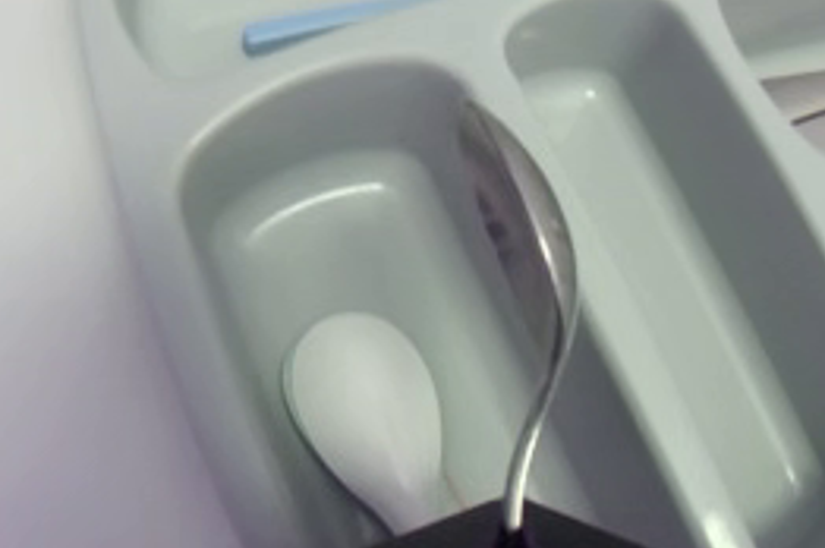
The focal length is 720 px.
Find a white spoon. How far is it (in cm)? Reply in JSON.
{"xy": [366, 395], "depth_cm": 13.8}
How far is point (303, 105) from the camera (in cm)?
12.8
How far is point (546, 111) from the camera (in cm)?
16.0
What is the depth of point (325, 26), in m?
0.165
